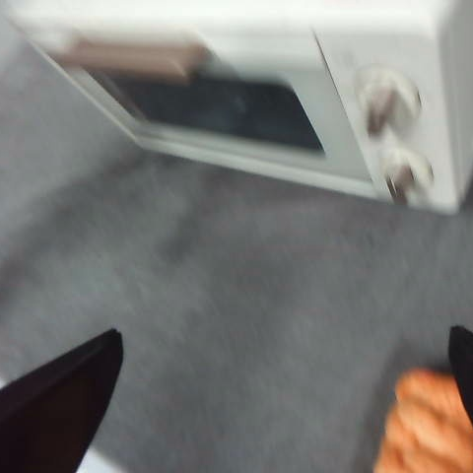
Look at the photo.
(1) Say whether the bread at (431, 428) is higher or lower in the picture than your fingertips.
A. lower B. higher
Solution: A
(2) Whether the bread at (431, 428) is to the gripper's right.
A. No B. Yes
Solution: B
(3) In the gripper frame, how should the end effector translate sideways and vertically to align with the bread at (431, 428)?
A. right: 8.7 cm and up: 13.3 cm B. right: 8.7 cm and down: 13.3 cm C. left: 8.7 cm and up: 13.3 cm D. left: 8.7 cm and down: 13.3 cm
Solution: B
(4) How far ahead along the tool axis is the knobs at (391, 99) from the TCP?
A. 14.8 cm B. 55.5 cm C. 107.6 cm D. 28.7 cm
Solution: A
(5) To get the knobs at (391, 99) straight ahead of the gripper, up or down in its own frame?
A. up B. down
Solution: A
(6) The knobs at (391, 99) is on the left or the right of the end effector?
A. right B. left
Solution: A
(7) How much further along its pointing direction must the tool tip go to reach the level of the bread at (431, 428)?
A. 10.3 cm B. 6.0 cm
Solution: A
